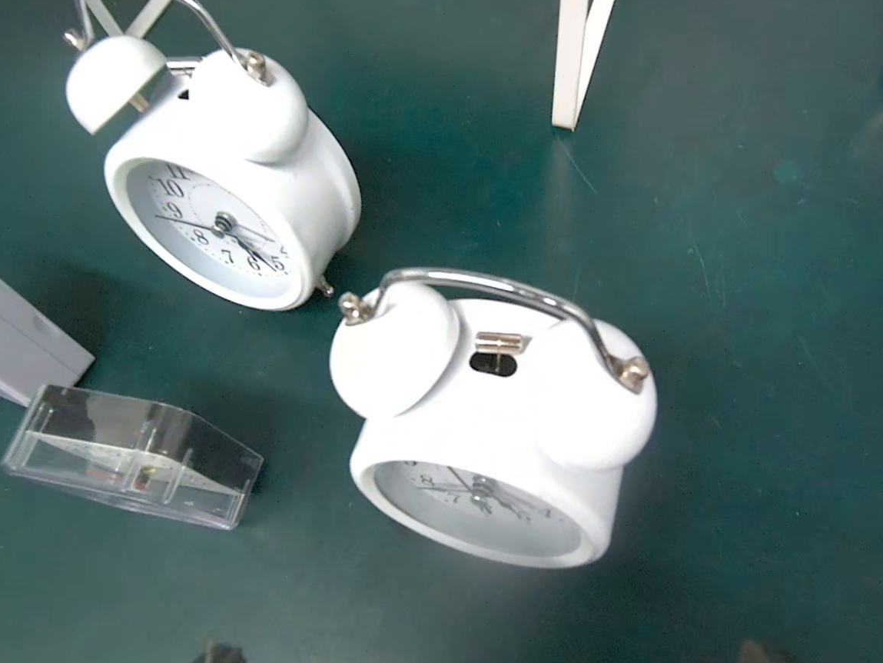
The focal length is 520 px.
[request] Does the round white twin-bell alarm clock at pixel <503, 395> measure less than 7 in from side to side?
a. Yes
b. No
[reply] a
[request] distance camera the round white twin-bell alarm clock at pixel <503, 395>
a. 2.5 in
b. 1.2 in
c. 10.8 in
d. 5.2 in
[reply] d
